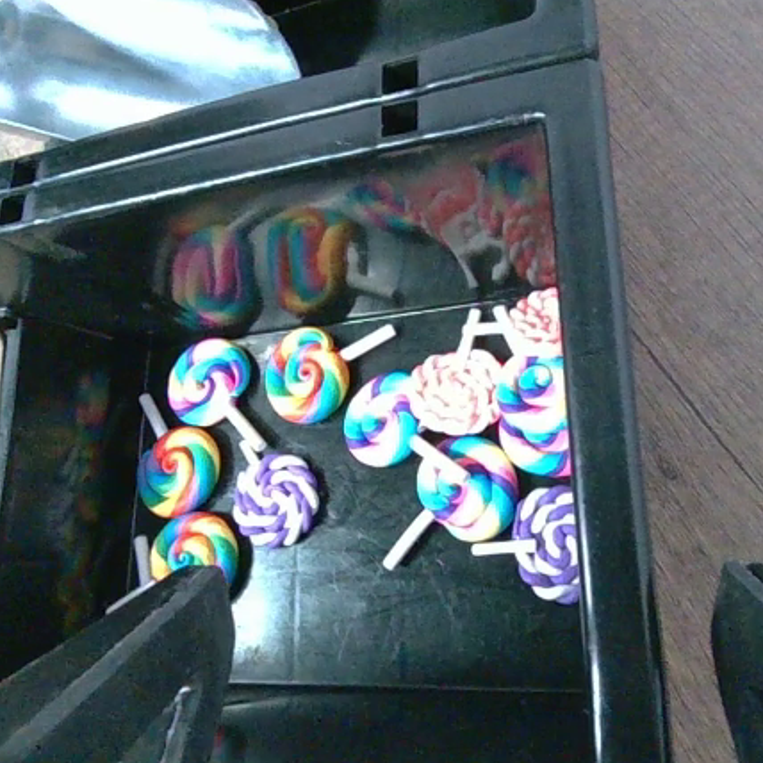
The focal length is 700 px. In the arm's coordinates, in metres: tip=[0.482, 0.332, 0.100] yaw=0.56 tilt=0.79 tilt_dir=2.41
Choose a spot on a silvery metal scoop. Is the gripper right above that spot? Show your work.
Silvery metal scoop: at (61, 32)
Spot straight below the gripper: (554, 596)
Error right in the image: about -0.118 m
Error up in the image: about 0.141 m
Image right, in the arm's axes = (cos(yaw), sin(yaw)) = (cos(0.56), sin(0.56)) = (0.847, 0.531)
Image up, in the arm's axes = (-sin(yaw), cos(yaw)) = (-0.531, 0.847)
Move = error right * image right + error up * image up = -0.118 * (0.847, 0.531) + 0.141 * (-0.531, 0.847) = (-0.175, 0.057) m
Target = tip + move = (0.482, 0.332) + (-0.175, 0.057) = (0.307, 0.389) m
Length of the move = sqrt((-0.175)^2 + 0.057^2) = 0.184 m
Lined up (within 0.02 m)? 0.184 >= 0.02, so no
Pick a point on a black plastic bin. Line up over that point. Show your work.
Black plastic bin: at (430, 649)
Spot straight below the gripper: (554, 596)
Error right in the image: about -0.032 m
Error up in the image: about -0.013 m
Image right, in the arm's axes = (cos(yaw), sin(yaw)) = (cos(0.56), sin(0.56)) = (0.847, 0.531)
Image up, in the arm's axes = (-sin(yaw), cos(yaw)) = (-0.531, 0.847)
Move = error right * image right + error up * image up = -0.032 * (0.847, 0.531) + (-0.013) * (-0.531, 0.847) = (-0.020, -0.028) m
Target = tip + move = (0.482, 0.332) + (-0.020, -0.028) = (0.462, 0.304) m
Length of the move = sqrt((-0.020)^2 + (-0.028)^2) = 0.034 m
Lined up already (within 0.02 m)? 0.034 >= 0.02, so no
